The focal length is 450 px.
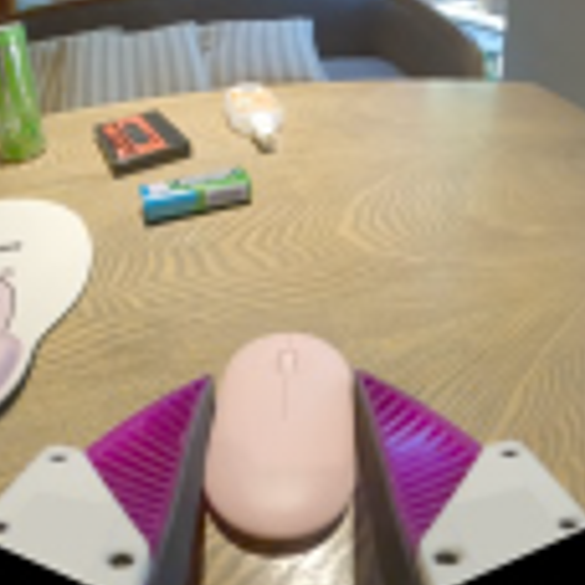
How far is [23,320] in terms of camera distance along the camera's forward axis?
237 millimetres

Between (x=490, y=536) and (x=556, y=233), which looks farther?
(x=556, y=233)

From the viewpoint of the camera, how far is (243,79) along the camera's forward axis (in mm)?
1055

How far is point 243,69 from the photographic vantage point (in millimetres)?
1070

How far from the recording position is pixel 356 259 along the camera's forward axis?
0.287m

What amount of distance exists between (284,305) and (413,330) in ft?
0.241

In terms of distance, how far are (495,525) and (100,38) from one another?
1428 millimetres

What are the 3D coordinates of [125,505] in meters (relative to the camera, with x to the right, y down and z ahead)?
(-0.035, 0.049, 0.086)

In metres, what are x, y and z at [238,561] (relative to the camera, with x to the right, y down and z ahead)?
(-0.019, 0.107, 0.151)

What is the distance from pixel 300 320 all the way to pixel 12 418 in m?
0.165

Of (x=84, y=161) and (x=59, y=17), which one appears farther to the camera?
(x=59, y=17)

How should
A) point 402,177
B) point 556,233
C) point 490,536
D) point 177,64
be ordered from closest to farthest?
point 490,536 → point 556,233 → point 402,177 → point 177,64

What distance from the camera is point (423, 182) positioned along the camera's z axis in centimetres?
35.9

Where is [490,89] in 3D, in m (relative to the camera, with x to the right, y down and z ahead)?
(0.301, -0.289, 0.574)

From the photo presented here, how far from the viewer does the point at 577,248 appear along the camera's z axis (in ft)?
0.940

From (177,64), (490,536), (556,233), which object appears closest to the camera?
(490,536)

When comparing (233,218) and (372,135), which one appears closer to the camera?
(233,218)

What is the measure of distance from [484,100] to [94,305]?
54.3cm

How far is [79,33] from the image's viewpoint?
1.194m

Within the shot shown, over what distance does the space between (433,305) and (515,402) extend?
0.079 m

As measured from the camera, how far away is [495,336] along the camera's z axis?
0.766ft

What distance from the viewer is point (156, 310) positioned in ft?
0.829

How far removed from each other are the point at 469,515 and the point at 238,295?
7.91 inches
